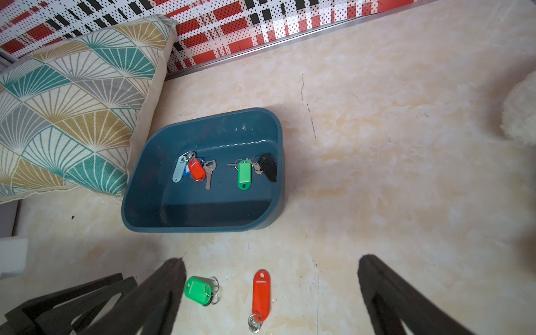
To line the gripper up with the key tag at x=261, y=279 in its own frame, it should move 1.2 cm left and 14.2 cm down.
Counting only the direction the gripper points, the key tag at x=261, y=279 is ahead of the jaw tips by 9.1 cm.
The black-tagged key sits 21.6 cm from the gripper's fingertips.
